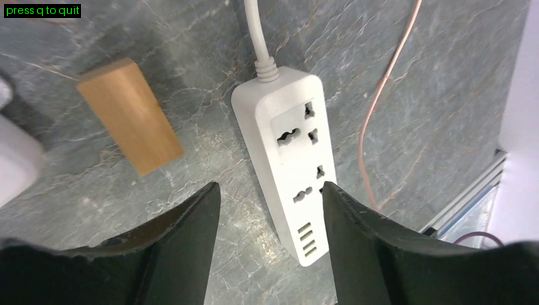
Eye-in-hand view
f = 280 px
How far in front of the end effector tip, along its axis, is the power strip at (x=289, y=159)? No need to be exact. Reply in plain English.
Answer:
I'd say 3 cm.
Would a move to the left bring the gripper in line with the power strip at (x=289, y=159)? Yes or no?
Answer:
no
